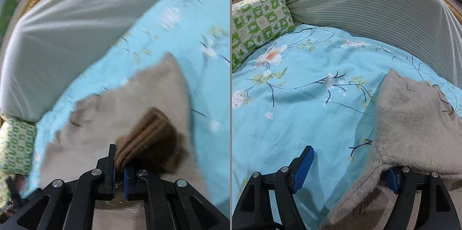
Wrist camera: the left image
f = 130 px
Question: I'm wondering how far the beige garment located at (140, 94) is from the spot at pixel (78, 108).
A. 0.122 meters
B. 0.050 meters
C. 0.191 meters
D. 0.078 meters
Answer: C

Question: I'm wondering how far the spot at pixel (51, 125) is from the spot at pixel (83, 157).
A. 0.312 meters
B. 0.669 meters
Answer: A

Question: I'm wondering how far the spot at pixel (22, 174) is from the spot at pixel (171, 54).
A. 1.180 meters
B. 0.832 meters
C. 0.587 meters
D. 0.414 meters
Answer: B

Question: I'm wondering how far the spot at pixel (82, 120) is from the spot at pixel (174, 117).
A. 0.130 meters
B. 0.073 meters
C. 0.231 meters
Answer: C

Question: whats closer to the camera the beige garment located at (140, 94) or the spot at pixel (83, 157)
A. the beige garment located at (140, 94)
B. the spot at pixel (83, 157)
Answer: A

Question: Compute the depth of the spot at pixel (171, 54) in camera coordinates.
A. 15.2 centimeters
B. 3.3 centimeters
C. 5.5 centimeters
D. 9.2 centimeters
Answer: A

